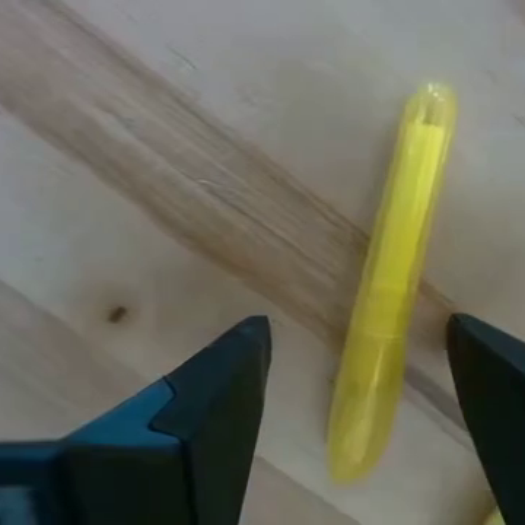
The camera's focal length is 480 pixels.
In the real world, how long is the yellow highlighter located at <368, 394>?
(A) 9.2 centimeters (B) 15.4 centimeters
A
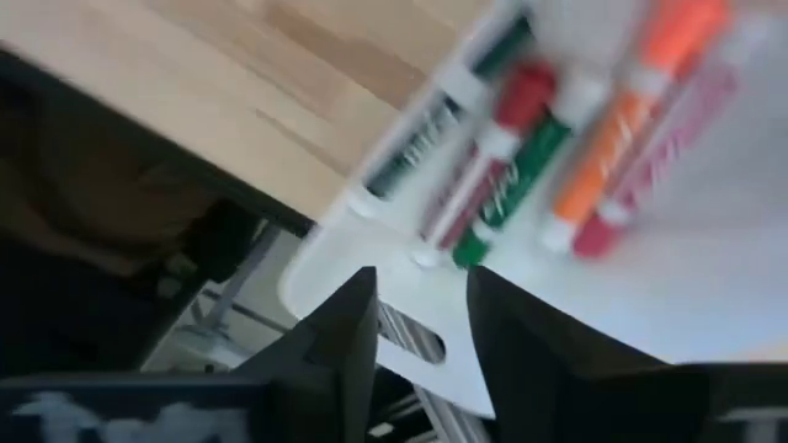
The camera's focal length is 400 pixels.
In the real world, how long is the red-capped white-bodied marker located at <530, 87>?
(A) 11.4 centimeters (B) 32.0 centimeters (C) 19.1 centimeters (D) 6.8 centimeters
A
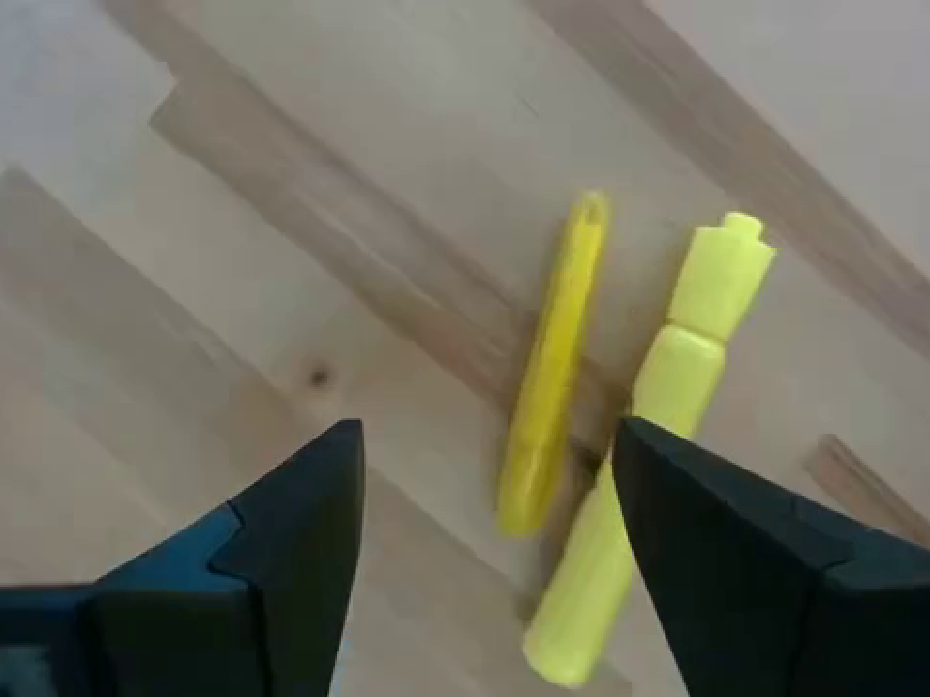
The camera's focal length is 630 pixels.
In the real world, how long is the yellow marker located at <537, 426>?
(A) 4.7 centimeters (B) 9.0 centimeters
B
